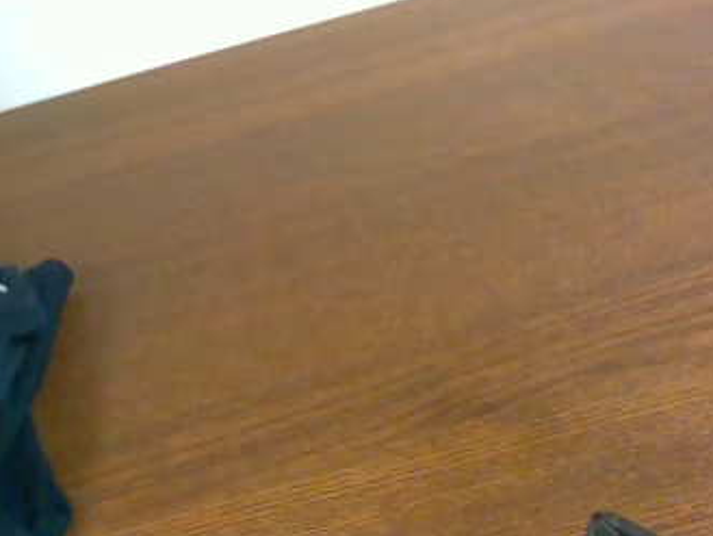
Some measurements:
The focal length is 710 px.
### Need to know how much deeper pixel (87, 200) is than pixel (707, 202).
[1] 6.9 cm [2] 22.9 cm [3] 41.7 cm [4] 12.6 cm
1

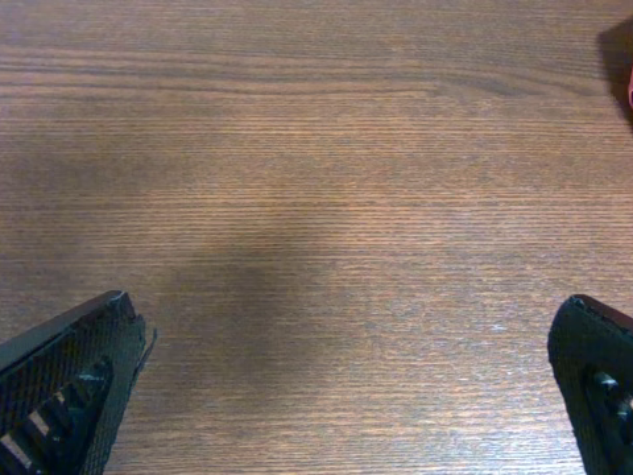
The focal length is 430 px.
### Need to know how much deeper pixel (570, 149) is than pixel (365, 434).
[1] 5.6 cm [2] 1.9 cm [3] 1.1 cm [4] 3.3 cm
1

